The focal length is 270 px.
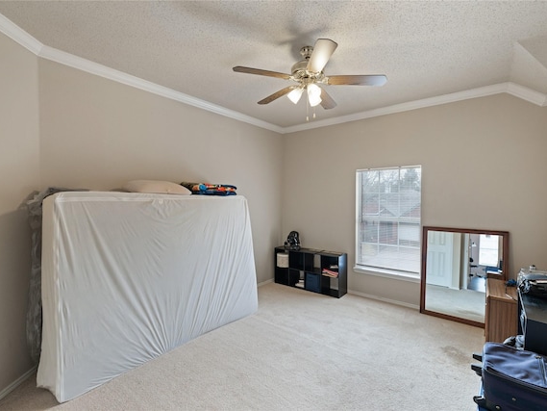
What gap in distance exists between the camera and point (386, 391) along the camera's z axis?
2020 millimetres

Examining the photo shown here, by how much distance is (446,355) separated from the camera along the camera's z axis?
2.45 m

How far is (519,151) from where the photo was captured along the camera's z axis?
2.80 m

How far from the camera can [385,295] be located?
3.75m

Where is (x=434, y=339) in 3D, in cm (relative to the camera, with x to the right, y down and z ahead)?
(167, 138, 274)

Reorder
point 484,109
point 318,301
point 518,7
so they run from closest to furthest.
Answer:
point 518,7, point 484,109, point 318,301

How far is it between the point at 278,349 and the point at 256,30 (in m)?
2.76

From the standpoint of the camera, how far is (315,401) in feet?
6.34

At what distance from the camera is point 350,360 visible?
7.87 feet

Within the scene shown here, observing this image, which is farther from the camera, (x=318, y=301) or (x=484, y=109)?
(x=318, y=301)

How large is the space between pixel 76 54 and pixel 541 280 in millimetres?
4061

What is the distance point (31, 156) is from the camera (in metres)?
2.26

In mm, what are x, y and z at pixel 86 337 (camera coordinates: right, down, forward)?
(-1403, 989, 2070)

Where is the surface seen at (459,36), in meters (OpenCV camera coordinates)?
(1.42, -1.29, 2.01)

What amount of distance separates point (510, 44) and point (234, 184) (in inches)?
130

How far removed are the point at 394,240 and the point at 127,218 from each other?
10.8ft

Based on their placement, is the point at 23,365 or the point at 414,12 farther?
the point at 23,365

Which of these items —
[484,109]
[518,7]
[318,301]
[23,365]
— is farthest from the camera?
[318,301]

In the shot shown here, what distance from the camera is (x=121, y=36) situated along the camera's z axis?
7.07ft

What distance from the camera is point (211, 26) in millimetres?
1991

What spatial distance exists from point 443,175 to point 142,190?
3.43 meters

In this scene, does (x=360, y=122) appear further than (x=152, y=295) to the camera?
Yes

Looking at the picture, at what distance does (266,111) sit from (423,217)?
8.45ft
